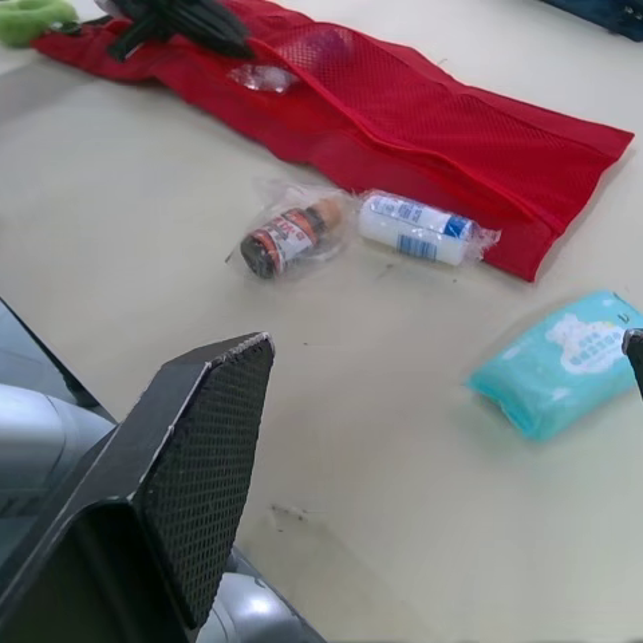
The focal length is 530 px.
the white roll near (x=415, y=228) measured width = 3.2 centimetres.
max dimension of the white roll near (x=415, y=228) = 6.6 centimetres.
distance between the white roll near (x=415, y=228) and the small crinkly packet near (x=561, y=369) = 11.9 centimetres.
